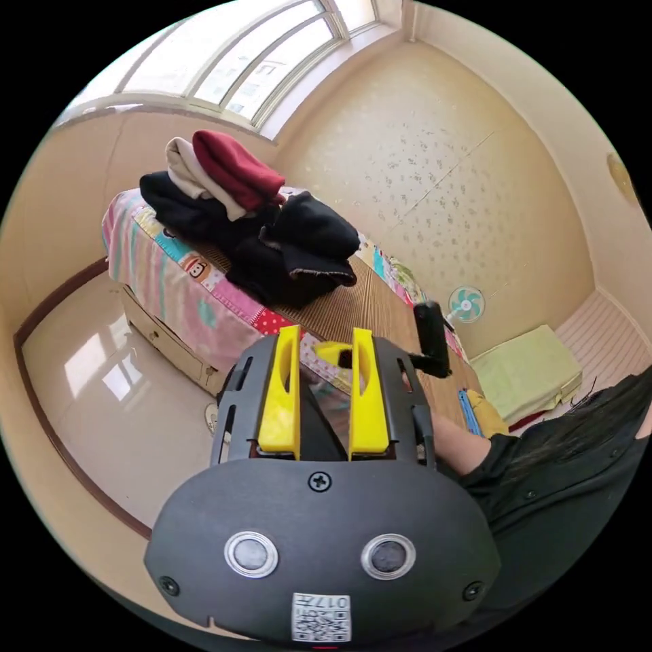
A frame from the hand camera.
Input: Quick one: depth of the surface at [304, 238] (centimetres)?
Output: 36.9 centimetres
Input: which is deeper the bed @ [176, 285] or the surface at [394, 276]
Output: the surface at [394, 276]
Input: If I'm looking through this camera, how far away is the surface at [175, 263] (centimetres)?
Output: 34.8 centimetres
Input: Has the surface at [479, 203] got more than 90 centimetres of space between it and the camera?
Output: yes
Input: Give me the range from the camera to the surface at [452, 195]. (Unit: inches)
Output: 52.2 inches
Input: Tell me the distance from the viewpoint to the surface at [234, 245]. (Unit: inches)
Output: 15.8 inches
